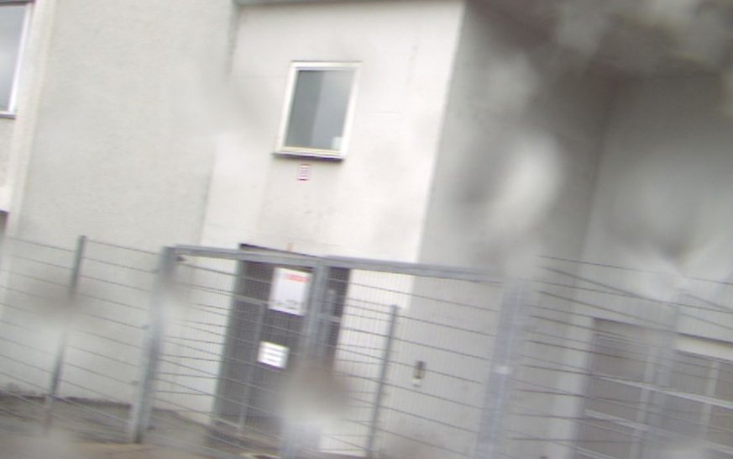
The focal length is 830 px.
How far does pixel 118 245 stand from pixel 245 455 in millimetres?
6354

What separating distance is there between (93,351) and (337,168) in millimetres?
4897

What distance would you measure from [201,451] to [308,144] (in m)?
6.29

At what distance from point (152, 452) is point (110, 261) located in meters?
5.96

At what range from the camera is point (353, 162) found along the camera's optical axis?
511 inches

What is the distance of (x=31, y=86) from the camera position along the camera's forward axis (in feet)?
43.6

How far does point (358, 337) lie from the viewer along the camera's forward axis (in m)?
12.3

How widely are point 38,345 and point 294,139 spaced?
5.04m

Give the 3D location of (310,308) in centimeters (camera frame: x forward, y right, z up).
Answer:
(796, -53, -73)

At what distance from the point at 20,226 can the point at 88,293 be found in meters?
1.40

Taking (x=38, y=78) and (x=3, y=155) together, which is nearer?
(x=38, y=78)

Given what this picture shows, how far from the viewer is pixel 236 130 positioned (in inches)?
578

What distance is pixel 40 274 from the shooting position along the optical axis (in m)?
13.2

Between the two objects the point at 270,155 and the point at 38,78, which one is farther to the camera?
the point at 270,155

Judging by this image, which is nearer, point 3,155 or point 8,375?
point 8,375

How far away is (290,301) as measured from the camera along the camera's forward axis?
8.13m

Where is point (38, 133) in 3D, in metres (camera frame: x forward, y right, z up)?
(13.14, -4.85, 1.33)

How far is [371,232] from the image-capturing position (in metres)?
12.5

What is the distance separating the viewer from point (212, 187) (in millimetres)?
14827

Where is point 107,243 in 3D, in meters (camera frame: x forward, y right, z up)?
(13.79, -4.13, -0.26)

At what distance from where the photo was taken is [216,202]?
48.2 ft
